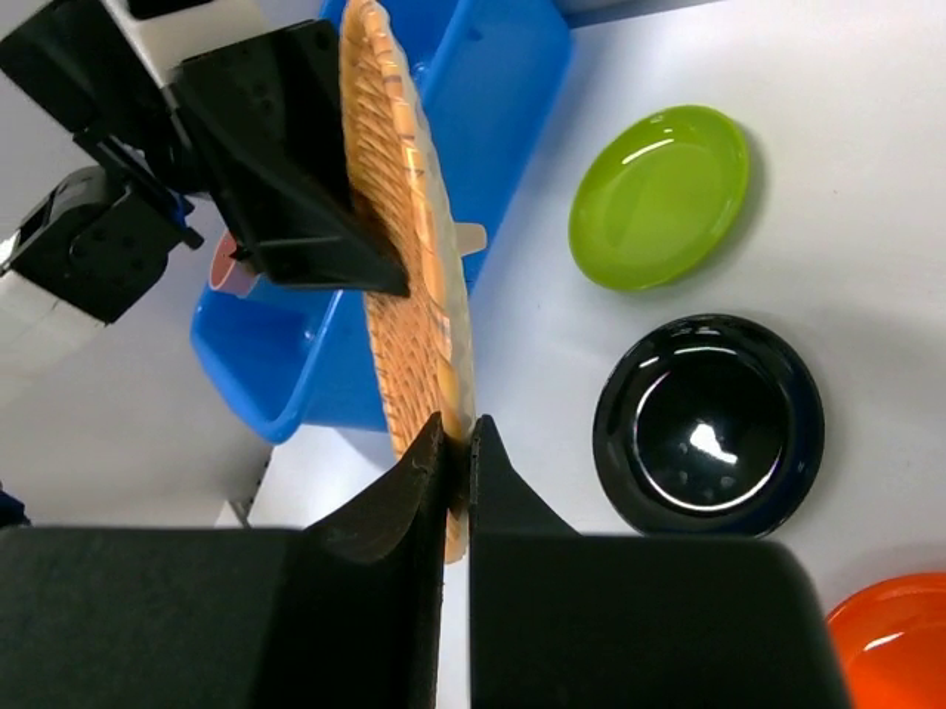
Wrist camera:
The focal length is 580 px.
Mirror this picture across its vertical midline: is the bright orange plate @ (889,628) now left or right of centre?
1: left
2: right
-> 1
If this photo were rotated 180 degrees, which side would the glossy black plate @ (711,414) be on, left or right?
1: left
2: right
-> 1
